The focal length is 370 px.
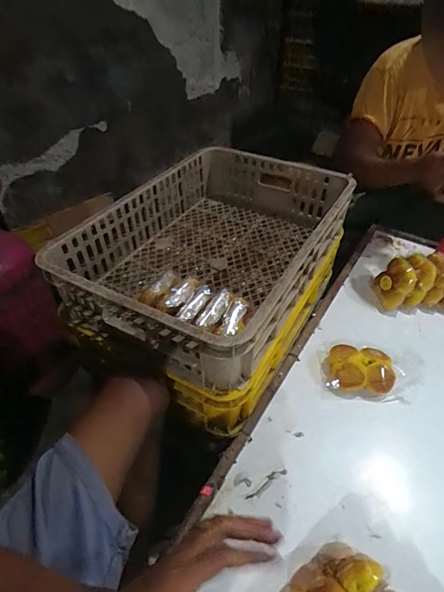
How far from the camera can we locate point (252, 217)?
100.8 cm

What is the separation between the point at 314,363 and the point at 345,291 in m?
0.244

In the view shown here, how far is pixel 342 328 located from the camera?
86.0 cm

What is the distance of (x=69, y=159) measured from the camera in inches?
54.16

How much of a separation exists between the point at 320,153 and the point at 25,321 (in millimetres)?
1886

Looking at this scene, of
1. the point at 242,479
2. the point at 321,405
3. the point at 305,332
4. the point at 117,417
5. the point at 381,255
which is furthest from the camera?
the point at 381,255

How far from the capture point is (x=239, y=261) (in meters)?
0.867

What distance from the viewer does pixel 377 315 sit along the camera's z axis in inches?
35.00

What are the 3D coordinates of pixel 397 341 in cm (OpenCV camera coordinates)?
(39.2, 10.2, 83.3)

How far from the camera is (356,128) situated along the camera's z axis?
106.7cm

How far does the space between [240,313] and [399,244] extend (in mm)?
777

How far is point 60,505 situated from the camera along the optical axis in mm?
462

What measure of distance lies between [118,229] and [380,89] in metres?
0.749

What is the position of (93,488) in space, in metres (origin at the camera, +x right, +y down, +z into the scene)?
(-0.168, 0.253, 0.488)

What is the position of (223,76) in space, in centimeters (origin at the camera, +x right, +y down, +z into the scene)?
(0.6, -111.1, 188.9)

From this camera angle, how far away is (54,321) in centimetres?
87.8

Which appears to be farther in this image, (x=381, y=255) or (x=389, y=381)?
(x=381, y=255)

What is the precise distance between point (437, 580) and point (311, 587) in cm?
19.0

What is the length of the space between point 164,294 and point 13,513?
0.354 metres

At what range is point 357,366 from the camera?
73.3cm

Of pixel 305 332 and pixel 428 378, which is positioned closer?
pixel 428 378

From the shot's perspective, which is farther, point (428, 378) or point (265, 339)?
point (428, 378)

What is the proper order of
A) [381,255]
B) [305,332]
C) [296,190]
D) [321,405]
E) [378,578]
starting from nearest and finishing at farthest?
[378,578], [321,405], [305,332], [296,190], [381,255]
